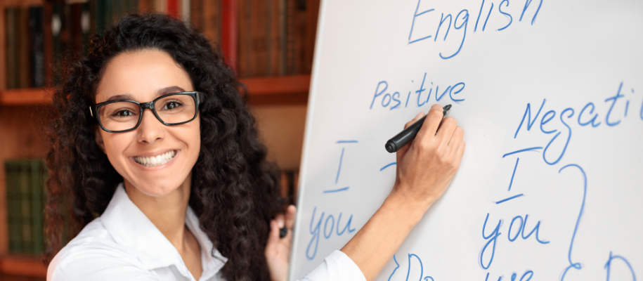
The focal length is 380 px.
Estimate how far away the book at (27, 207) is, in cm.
133.7
